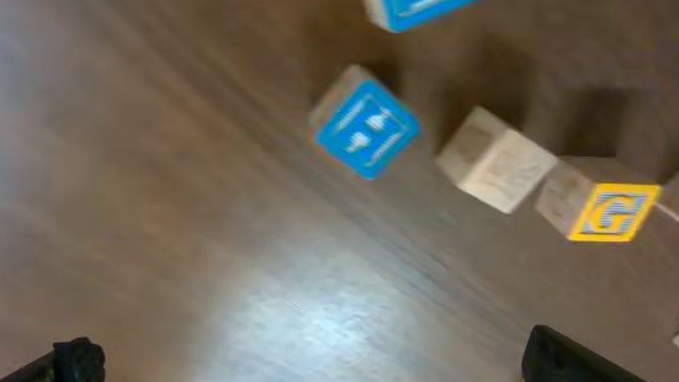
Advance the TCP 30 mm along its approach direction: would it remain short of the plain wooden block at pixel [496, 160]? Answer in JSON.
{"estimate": true}

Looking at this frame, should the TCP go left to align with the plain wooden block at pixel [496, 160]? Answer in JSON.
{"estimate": false}

